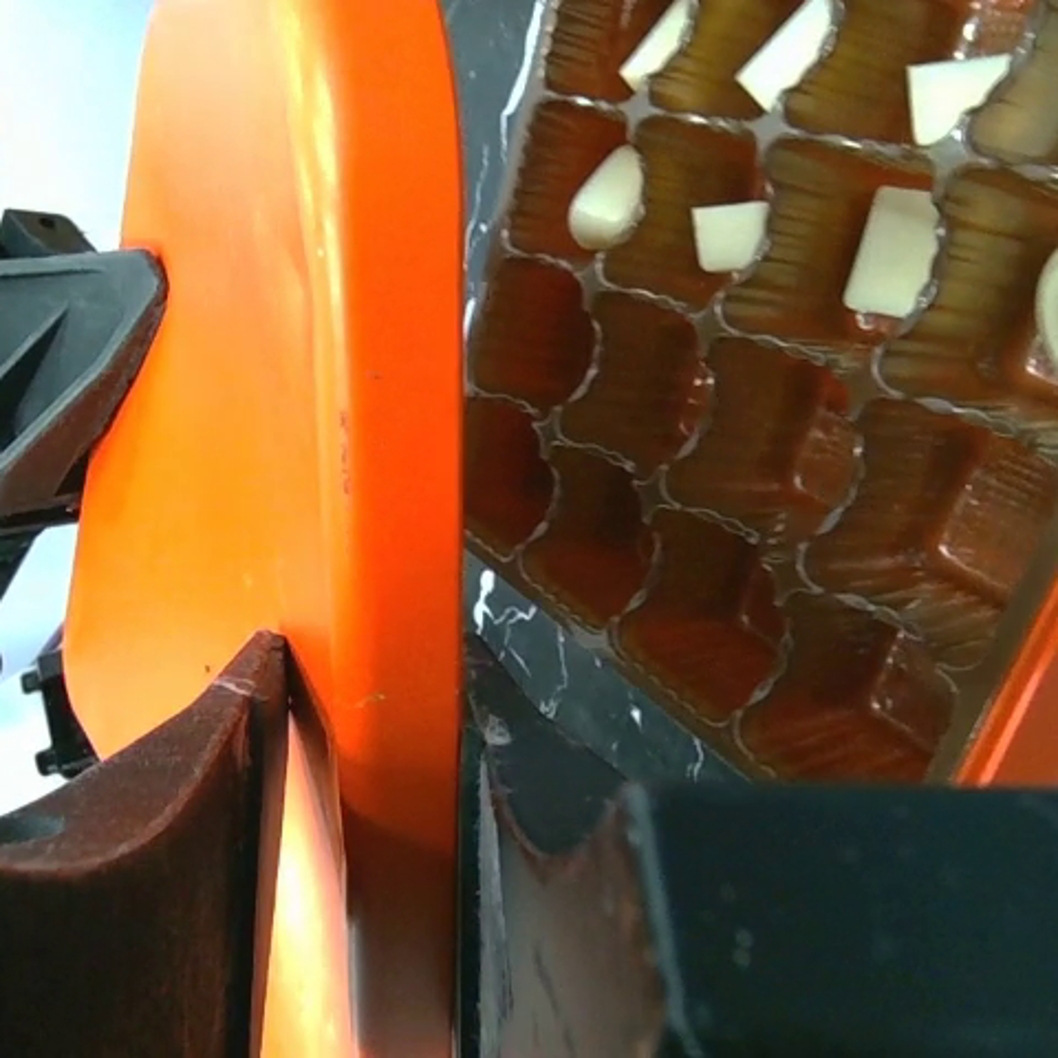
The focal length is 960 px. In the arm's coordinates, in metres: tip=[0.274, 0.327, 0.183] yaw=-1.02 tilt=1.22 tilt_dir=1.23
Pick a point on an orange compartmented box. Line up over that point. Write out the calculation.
Orange compartmented box: pixel (915, 318)
Going straight down, the gripper lands at: (804, 605)
Offset right in the picture ≈ 0.020 m
Offset up in the picture ≈ 0.058 m
Picture right, in the arm's axes = (cos(yaw), sin(yaw)) = (cos(-1.02), sin(-1.02)) = (0.523, -0.852)
Picture up, in the arm's axes = (-sin(yaw), cos(yaw)) = (0.852, 0.523)
Move = offset right × picture right + offset up × picture up = 0.020 × (0.523, -0.852) + 0.058 × (0.852, 0.523) = (0.060, 0.013) m
Goal = tip + move = (0.274, 0.327) + (0.060, 0.013) = (0.334, 0.340) m
Length of the move = √(0.060² + 0.013²) = 0.061 m
Lined up before moving (within 0.02 m)? 0.061 ≥ 0.02, so no
